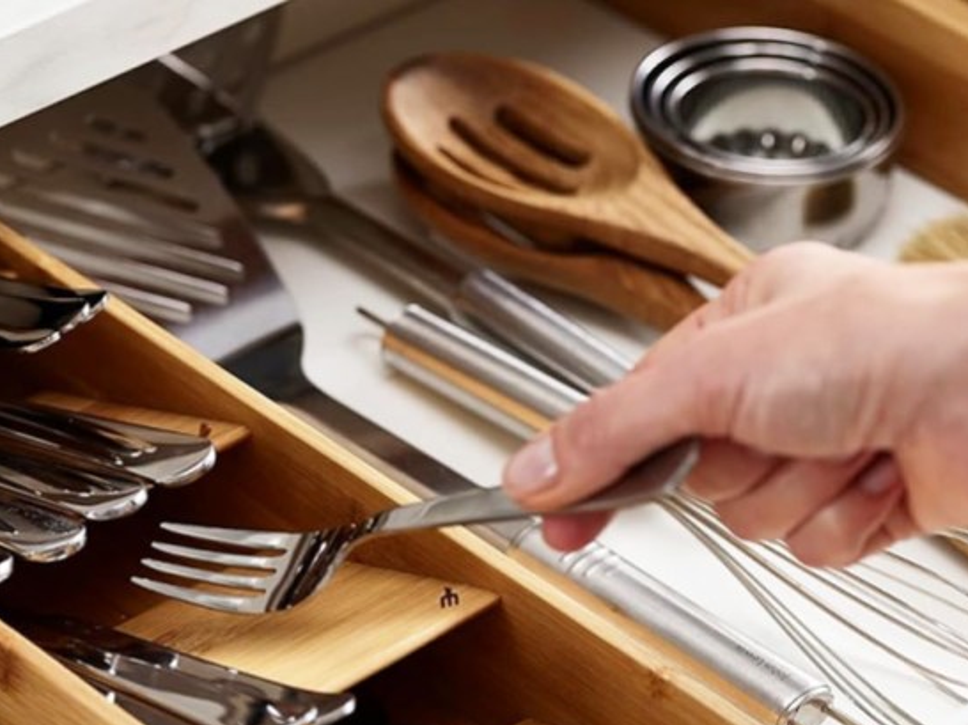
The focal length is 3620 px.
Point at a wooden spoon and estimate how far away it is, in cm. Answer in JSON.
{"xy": [546, 162], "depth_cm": 119.9}
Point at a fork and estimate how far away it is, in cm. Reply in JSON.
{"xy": [325, 548], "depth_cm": 94.7}
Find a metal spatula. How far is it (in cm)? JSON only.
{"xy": [252, 330], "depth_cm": 112.1}
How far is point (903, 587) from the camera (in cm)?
106.0
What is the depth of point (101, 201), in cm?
116.9
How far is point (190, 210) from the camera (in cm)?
116.5
